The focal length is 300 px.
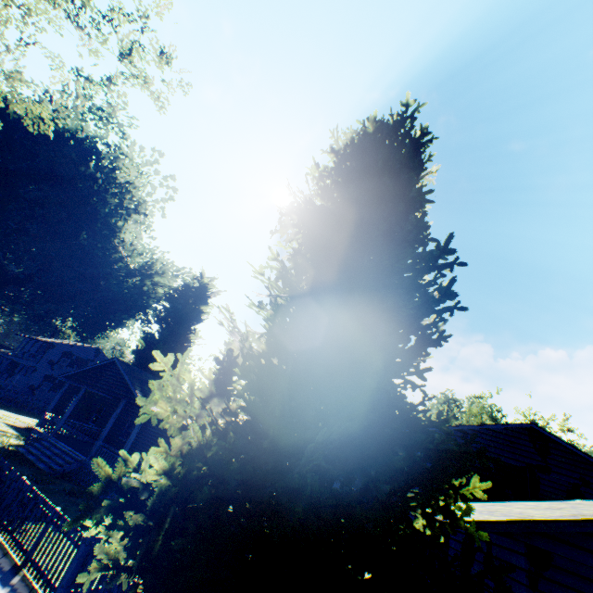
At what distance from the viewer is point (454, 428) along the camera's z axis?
15852 millimetres

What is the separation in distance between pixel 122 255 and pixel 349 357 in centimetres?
3278

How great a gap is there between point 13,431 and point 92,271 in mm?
16619

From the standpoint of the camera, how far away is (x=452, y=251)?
22.8ft

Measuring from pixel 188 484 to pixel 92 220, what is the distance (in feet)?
94.4

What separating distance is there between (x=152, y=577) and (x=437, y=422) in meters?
5.38

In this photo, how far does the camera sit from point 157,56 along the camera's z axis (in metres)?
10.5

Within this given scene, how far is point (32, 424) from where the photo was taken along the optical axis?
28.2m

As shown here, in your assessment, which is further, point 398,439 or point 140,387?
point 140,387

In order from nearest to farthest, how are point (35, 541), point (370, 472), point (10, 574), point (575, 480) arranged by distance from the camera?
point (370, 472)
point (10, 574)
point (35, 541)
point (575, 480)

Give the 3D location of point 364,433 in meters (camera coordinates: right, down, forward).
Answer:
(1.23, 2.47, 5.36)

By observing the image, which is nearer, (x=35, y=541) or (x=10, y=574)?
(x=10, y=574)

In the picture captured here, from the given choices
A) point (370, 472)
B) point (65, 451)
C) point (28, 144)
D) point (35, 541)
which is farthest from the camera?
point (28, 144)

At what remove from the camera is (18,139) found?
23984 mm

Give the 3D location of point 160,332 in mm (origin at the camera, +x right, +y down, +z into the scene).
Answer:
(-14478, 3805, 31625)

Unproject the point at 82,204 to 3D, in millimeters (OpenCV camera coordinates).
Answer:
(-18210, -7861, 25281)

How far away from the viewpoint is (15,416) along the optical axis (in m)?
29.0

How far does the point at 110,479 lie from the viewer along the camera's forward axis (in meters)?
4.41

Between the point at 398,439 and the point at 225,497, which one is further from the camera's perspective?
the point at 398,439

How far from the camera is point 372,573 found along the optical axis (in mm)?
3600

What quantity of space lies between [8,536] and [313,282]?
11.5 meters

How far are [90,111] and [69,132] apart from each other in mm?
3338

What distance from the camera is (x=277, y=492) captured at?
391 centimetres
